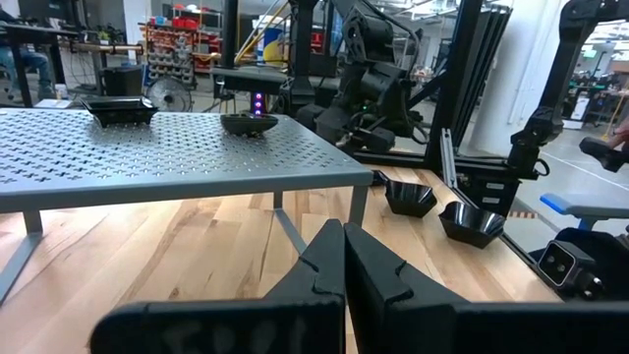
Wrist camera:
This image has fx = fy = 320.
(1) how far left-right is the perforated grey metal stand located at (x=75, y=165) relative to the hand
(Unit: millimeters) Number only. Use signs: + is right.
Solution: -180
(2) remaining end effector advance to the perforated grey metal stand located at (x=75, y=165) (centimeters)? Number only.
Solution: 11.3
